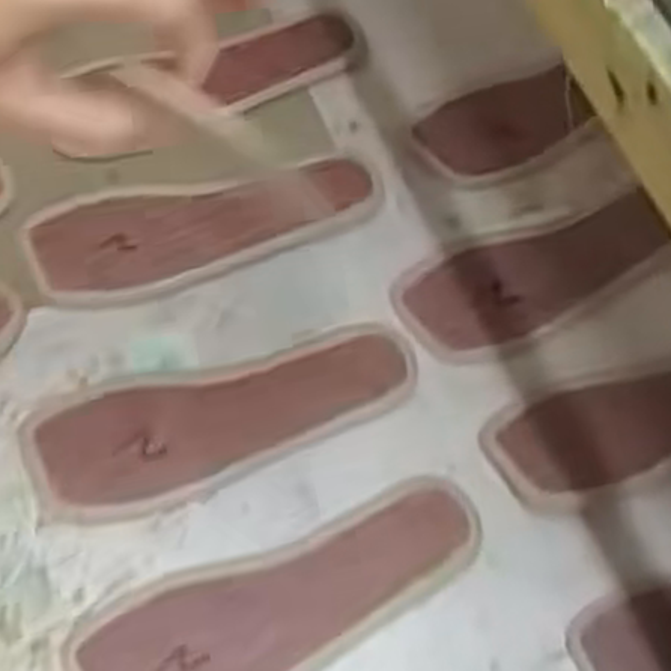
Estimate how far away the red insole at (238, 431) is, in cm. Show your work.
Endpoints: (31, 478), (410, 352)
Physical size ≈ 20.8 cm
Size in the image = √((410 − 31)² + (478 − 352)²) = 399 px
Focal length ≈ 1170 px
Depth = focal length × physical size / size in the image = 1170 × 20.8 / 399 = 61.0 cm
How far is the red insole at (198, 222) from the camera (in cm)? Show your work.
Endpoints: (28, 261), (372, 204)
Physical size ≈ 19.7 cm
Size in the image = √((372 − 28)² + (261 − 204)²) = 349 px
Depth = focal length × physical size / size in the image = 1170 × 19.7 / 349 = 66.0 cm
